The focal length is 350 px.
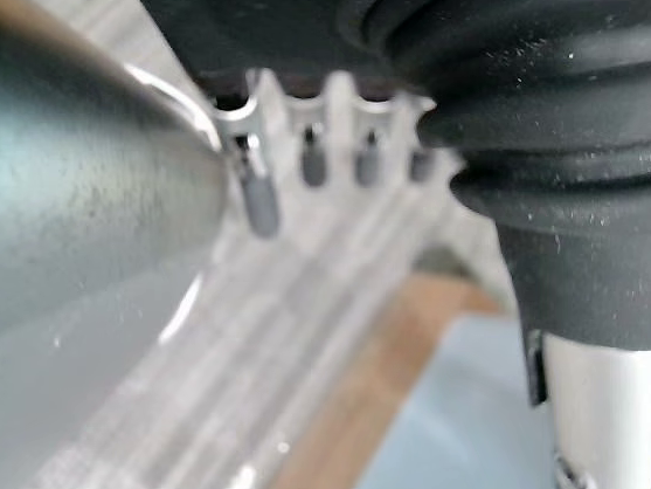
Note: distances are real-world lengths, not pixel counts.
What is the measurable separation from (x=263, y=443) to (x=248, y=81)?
0.696 meters

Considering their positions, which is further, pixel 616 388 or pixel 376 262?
pixel 376 262

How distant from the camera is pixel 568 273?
6.3cm

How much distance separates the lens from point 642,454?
0.069 m

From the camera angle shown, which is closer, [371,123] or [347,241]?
[371,123]

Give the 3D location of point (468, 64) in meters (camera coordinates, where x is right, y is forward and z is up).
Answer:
(0.022, 0.057, 0.028)

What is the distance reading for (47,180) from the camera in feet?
0.378

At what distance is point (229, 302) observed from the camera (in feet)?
2.010

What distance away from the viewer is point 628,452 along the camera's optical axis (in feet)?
0.230

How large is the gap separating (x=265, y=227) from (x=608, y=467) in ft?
0.527

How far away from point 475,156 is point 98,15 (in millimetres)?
663

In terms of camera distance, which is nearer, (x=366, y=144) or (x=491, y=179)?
(x=491, y=179)

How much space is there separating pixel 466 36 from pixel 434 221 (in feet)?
2.502

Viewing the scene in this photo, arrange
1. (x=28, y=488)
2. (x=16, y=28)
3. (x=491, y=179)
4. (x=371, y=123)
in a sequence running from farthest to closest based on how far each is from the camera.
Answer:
(x=28, y=488), (x=371, y=123), (x=16, y=28), (x=491, y=179)

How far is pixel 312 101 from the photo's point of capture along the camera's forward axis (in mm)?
142

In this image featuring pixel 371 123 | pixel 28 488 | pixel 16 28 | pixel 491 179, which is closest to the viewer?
pixel 491 179

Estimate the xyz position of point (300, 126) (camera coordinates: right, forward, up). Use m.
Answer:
(-0.011, 0.161, 0.052)

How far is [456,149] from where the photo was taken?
67mm

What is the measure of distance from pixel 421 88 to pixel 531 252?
37mm

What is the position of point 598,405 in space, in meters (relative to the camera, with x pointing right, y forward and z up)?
(0.055, 0.071, -0.032)

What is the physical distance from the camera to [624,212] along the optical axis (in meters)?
0.050

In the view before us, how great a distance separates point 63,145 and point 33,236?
3.2 centimetres

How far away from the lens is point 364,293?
28.47 inches
